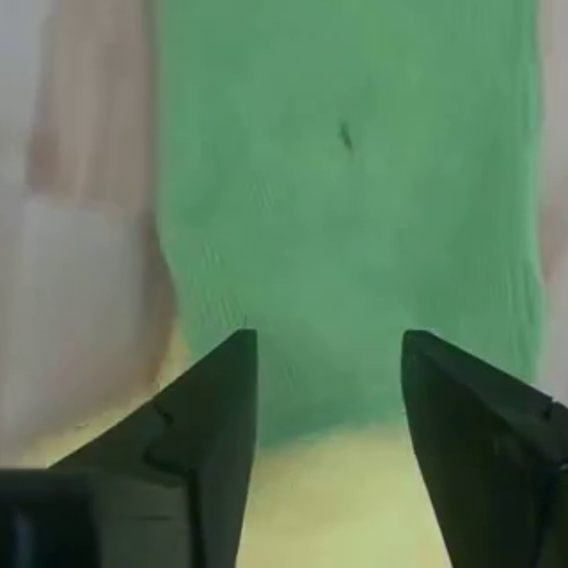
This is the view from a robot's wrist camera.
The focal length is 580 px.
* **the green towel at (350, 109) vertical misalignment, end effector frame (centimetres; use signs: + is up):** 3.0
* **the green towel at (350, 109) forward distance from tips along the gripper's axis (centimetres):** 11.7
* **the green towel at (350, 109) lateral side relative to the gripper:** right
